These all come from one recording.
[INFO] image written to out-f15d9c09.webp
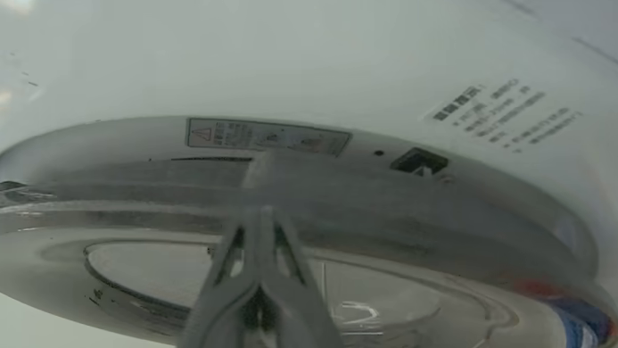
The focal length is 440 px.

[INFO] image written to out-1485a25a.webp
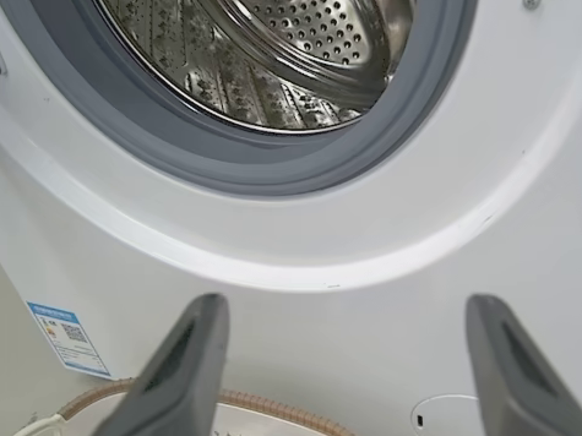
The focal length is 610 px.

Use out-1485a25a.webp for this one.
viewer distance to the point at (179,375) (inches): 3.5
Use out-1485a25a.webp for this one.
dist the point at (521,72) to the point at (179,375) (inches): 12.4
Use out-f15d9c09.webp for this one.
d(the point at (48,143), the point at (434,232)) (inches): 7.2
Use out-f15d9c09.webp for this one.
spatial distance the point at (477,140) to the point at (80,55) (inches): 6.6
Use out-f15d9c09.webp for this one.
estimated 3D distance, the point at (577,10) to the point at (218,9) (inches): 4.6
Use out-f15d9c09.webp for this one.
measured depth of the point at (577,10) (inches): 6.1
